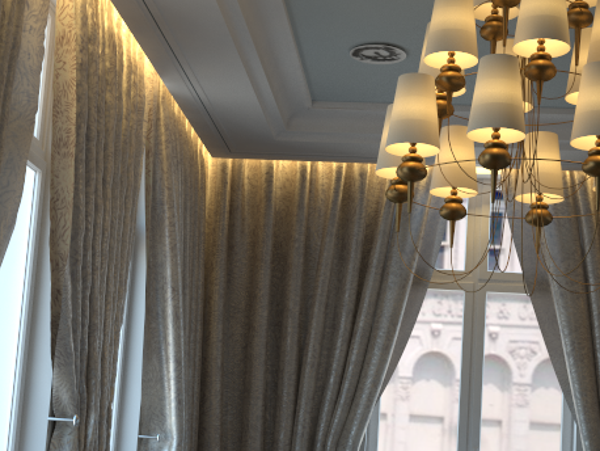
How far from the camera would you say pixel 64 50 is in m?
6.85

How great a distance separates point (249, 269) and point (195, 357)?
108 centimetres

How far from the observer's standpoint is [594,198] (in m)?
10.8

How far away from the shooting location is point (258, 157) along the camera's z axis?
10920 mm

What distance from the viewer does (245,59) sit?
8.39 meters

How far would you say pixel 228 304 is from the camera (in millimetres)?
10923

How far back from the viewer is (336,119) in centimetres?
1013

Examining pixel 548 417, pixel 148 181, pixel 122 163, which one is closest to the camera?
pixel 122 163

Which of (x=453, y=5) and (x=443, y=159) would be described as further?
(x=443, y=159)

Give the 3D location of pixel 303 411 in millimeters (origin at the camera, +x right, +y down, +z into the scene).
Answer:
(29, 1661, 10336)

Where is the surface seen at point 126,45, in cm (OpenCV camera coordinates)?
(-122, -126, 821)

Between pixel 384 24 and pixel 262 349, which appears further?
pixel 262 349

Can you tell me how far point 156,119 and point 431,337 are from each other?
29.6ft

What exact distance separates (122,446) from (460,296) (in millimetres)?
8908

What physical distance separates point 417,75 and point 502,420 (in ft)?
40.2

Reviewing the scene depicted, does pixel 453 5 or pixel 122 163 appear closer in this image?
pixel 453 5

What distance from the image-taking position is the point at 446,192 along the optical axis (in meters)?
6.42

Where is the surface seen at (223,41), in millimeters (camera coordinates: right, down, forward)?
(-522, -1244, 7941)

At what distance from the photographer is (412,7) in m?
7.84

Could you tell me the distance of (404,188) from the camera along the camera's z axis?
5892 mm

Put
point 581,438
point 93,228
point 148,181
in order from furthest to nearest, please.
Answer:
point 581,438, point 148,181, point 93,228

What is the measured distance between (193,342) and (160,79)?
7.76ft

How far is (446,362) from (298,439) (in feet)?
23.9
